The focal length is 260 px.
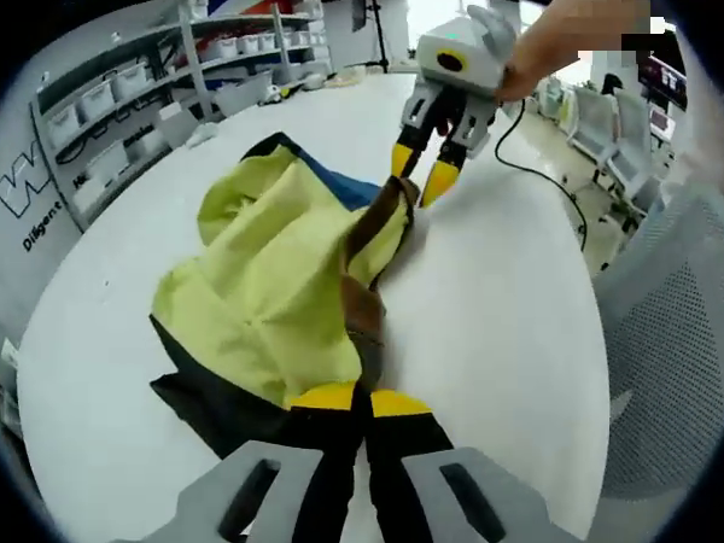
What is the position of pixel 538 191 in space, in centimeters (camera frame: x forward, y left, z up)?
(26.2, -22.8, 10.4)

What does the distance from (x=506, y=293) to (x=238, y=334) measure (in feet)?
0.630

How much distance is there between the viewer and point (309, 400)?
89 mm

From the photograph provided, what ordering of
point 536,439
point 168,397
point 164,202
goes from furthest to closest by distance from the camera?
1. point 164,202
2. point 168,397
3. point 536,439

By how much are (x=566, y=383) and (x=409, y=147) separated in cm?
23.8

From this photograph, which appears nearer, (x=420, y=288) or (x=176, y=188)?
(x=420, y=288)

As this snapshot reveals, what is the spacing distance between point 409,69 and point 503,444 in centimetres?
326.7

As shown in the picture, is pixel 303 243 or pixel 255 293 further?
pixel 303 243

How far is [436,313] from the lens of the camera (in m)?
0.173

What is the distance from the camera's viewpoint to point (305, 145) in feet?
1.399

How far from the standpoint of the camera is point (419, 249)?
8.46 inches

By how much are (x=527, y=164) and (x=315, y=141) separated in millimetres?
374

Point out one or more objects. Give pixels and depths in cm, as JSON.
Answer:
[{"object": "garment", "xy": [274, 303], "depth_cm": 15.3}]

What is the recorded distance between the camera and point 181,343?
13.8cm

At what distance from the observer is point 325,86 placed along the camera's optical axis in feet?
3.551

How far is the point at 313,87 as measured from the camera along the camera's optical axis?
1044 mm

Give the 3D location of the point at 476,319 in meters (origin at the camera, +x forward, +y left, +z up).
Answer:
(0.165, -0.080, -0.033)

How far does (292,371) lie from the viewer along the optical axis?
0.139 metres
